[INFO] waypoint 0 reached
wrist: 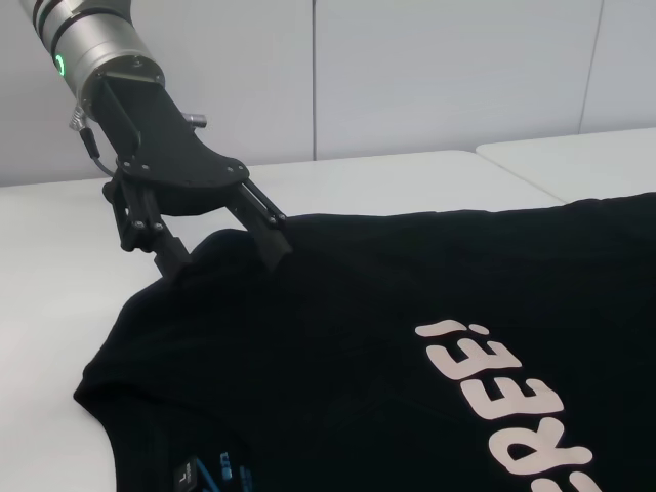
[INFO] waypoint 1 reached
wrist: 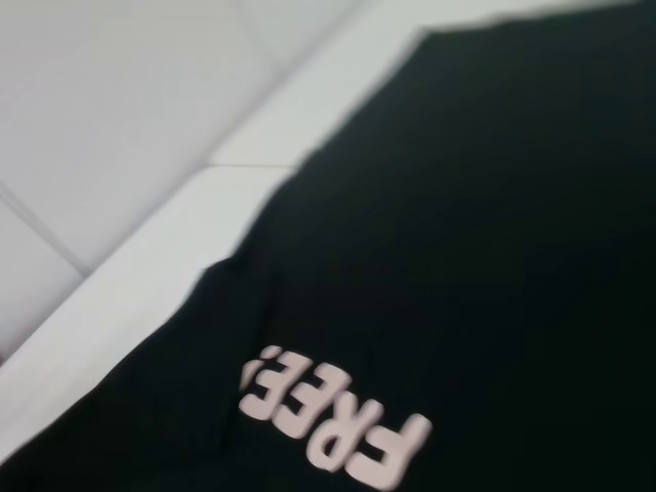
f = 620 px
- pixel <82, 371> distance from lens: 592 millimeters
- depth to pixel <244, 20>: 864 millimeters
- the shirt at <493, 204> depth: 445 millimeters
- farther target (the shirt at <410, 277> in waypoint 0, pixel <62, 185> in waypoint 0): pixel <62, 185> in waypoint 0
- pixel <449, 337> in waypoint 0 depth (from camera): 403 millimeters
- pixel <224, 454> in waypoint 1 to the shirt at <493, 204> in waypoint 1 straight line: 251 millimeters
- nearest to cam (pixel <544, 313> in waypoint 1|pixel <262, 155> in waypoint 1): pixel <544, 313> in waypoint 1
